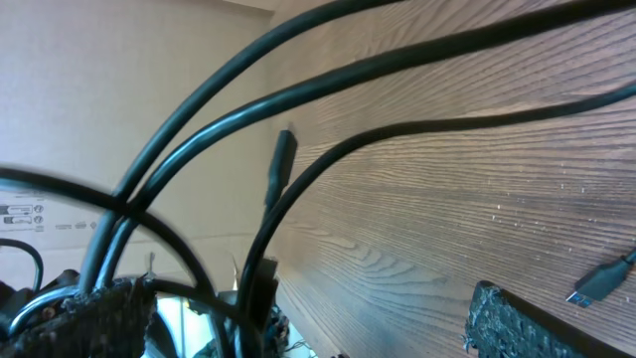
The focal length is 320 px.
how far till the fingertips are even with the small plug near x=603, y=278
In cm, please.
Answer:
approx. 9.1 cm
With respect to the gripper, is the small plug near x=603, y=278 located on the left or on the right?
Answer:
right
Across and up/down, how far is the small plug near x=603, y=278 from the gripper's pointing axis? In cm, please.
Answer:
right by 18.6 cm, then down by 7.5 cm
